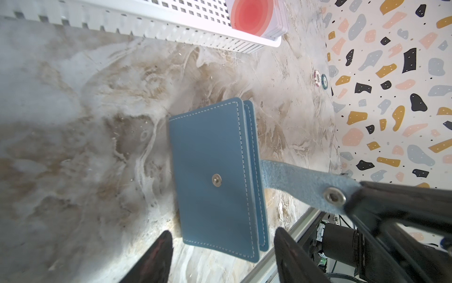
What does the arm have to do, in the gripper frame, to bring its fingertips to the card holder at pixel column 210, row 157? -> Left: 0.8 cm, up: 3.0 cm and forward: 4.1 cm.
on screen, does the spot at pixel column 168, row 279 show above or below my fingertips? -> Below.
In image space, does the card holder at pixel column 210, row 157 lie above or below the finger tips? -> Above.
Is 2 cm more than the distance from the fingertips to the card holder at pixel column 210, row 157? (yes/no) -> No.
